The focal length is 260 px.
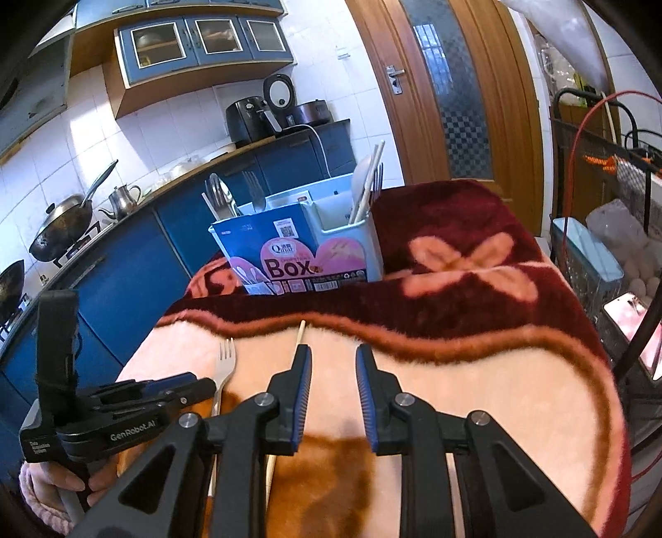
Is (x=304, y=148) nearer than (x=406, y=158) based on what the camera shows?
Yes

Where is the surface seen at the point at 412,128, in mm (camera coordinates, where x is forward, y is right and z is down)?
(1166, 452, -891)

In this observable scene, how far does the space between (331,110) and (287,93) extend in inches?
12.66

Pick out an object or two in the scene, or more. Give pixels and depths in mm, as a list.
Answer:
- wooden door (455, 104): 954 mm

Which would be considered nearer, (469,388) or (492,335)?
(469,388)

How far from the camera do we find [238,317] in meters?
0.300

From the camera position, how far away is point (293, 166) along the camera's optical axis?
1077 mm

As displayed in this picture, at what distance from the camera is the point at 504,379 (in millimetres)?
141

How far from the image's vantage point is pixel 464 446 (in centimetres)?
6.2

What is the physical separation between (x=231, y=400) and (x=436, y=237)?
0.984ft

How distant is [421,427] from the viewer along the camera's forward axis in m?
0.065

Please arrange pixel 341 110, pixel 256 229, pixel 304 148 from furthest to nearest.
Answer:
pixel 341 110
pixel 304 148
pixel 256 229

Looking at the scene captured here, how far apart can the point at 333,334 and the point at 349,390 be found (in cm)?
6.3

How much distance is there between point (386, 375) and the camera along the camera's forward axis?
9.5 cm

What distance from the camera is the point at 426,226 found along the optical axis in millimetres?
335

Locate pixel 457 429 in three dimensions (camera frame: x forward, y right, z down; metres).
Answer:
(0.067, 0.042, 0.047)

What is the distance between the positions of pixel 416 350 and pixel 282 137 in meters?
1.097

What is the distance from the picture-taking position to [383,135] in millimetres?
1304
